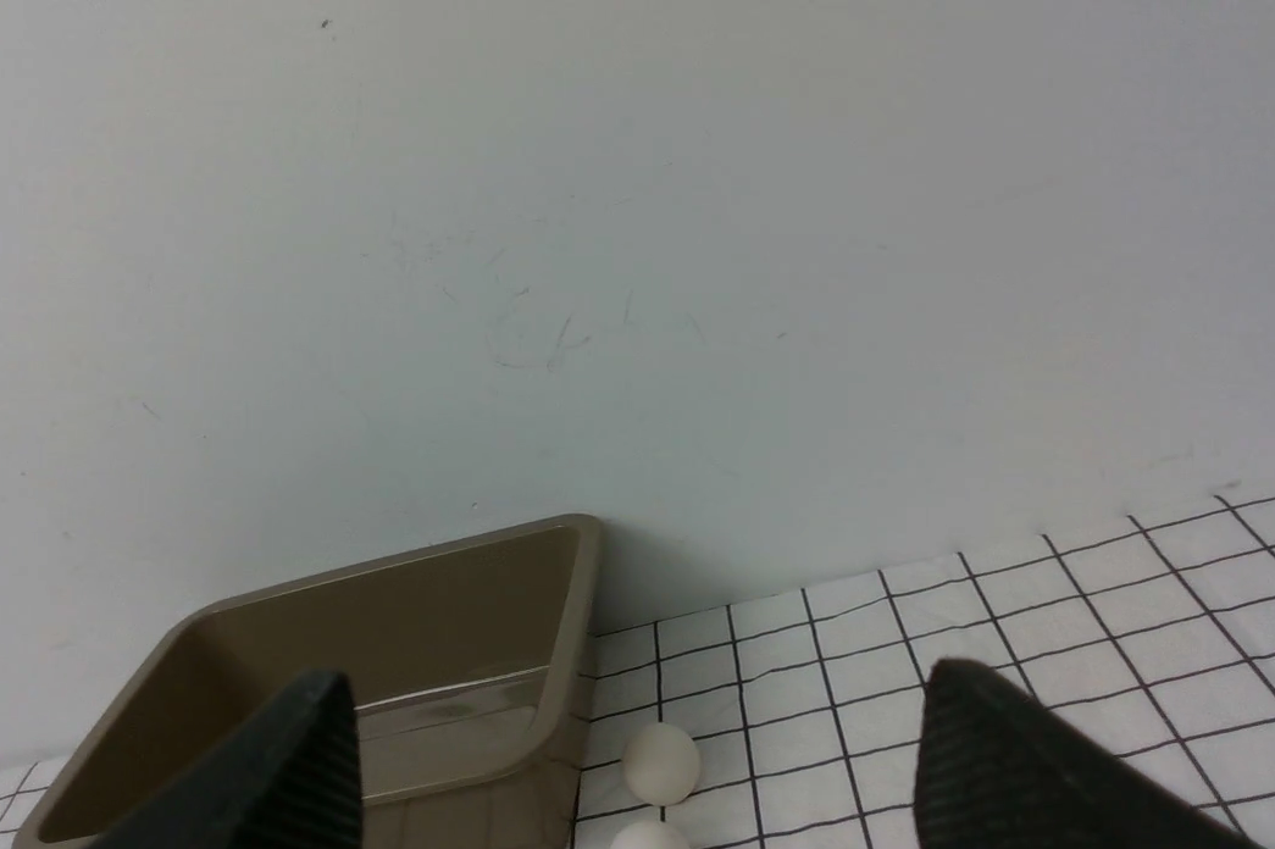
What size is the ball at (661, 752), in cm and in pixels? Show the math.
Actual size ~ 4.0 cm
Edge pixels: (661, 722), (661, 805)
Apparent size = 805 - 722 = 83 px
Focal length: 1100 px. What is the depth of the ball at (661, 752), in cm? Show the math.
Depth = focal length * actual size / apparent size = 1100 * 4.0 / 83 = 53.0 cm
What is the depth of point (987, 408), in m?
0.625
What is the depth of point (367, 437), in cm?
66.8
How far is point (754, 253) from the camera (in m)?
0.595
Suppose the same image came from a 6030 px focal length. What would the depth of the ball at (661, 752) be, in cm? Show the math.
Depth = focal length * actual size / apparent size = 6030 * 4.0 / 83 = 290.6 cm
